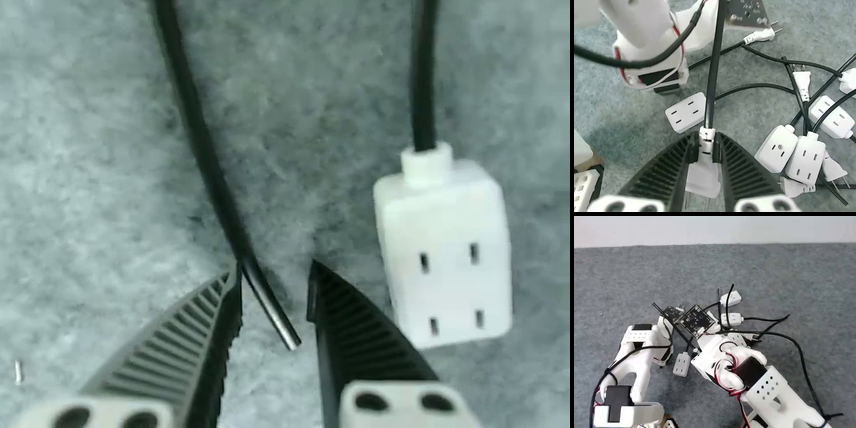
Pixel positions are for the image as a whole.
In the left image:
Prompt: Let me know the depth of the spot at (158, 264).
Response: The spot at (158, 264) sits about 12.2 cm away.

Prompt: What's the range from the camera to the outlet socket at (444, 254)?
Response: 10.1 cm or so.

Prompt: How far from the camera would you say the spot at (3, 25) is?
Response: Maybe 9.6 cm.

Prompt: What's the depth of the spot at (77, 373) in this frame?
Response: Roughly 13.8 cm.

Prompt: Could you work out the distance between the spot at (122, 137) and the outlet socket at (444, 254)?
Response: The distance is about 8.8 cm.

